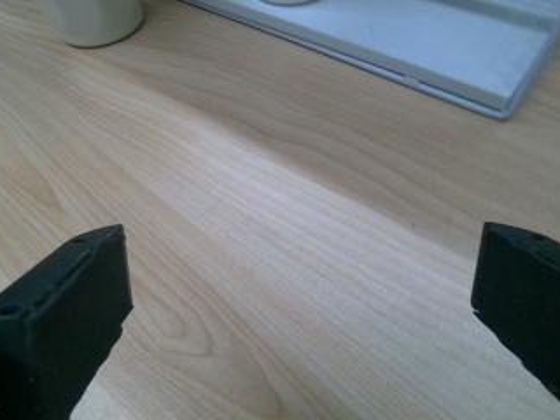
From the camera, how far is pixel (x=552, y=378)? 6.8 centimeters
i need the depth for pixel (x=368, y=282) 16.9 centimeters
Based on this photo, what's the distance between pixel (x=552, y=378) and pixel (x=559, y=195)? 15.5 centimeters
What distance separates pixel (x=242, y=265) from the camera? 17.6 centimeters
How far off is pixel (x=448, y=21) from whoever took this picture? 25.1 centimeters
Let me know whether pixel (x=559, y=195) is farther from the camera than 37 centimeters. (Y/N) N
